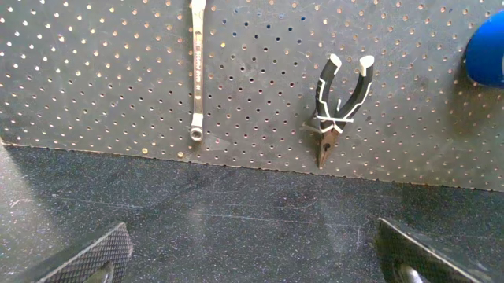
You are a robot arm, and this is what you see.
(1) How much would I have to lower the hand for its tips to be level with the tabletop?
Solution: Roughly 15 centimeters
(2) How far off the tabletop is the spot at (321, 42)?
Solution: Roughly 18 centimeters
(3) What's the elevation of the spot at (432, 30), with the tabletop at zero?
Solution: Roughly 21 centimeters
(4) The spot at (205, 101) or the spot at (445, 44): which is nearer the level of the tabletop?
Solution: The spot at (205, 101)
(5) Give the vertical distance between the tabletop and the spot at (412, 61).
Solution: Roughly 17 centimeters
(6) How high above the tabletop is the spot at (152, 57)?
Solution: Roughly 14 centimeters
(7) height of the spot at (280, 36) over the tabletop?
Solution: Roughly 18 centimeters
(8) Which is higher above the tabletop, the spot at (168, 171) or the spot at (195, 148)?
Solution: The spot at (195, 148)
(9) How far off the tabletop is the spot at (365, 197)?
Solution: Roughly 0 centimeters
